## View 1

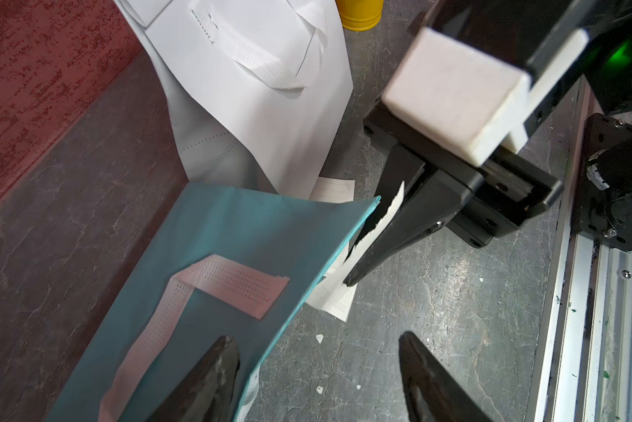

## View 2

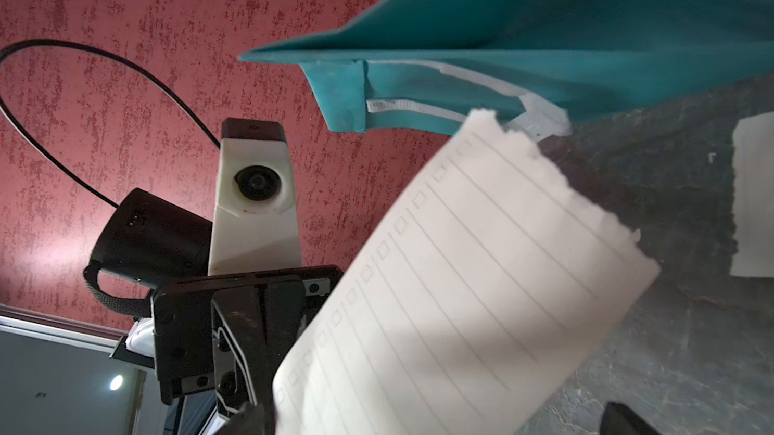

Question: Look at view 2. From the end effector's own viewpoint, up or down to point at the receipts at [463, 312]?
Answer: Up.

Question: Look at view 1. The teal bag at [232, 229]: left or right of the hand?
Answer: Left.

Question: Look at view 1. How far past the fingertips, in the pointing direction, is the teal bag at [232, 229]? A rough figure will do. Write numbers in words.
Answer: Four inches.

